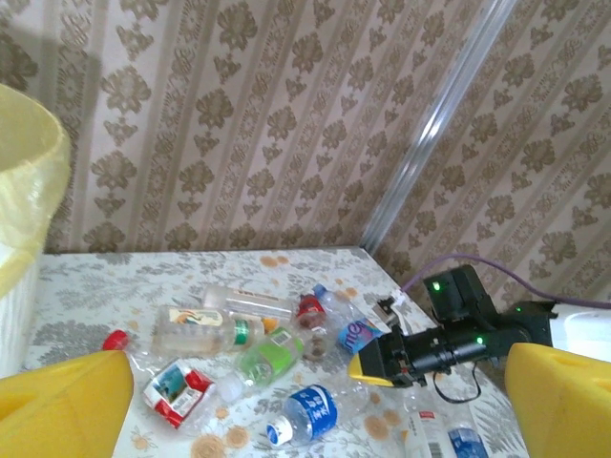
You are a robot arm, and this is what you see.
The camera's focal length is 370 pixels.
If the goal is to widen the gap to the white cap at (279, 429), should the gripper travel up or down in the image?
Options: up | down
up
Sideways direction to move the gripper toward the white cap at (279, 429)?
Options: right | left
left
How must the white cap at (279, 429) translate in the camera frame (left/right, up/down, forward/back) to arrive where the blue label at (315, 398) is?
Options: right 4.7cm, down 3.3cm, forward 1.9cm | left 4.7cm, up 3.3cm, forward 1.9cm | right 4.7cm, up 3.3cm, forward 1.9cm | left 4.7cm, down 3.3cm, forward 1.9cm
right 4.7cm, up 3.3cm, forward 1.9cm
